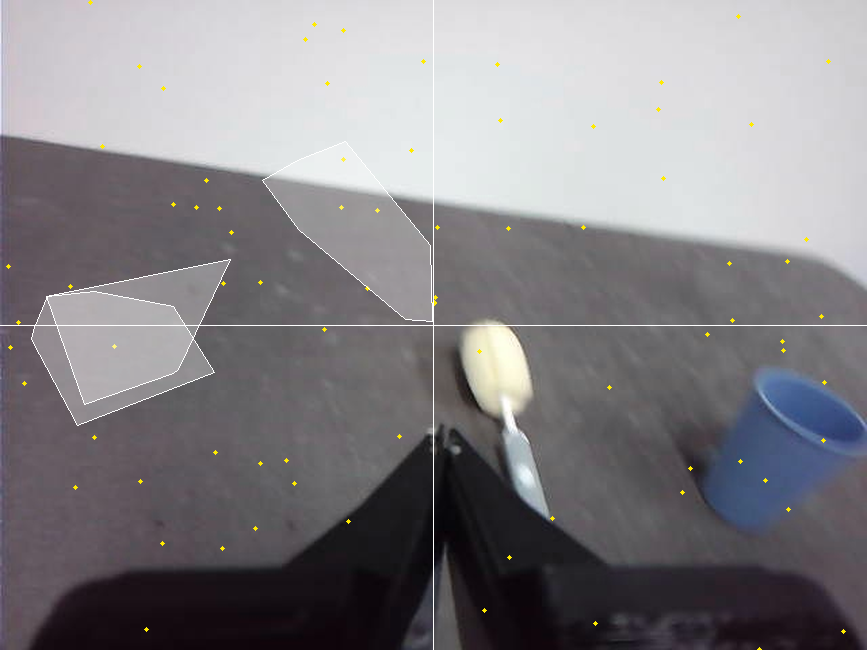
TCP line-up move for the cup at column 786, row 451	right: 23.4 cm; down: 15.7 cm
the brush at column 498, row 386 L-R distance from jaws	right: 4.3 cm
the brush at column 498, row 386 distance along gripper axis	32.1 cm
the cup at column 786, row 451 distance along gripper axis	25.1 cm
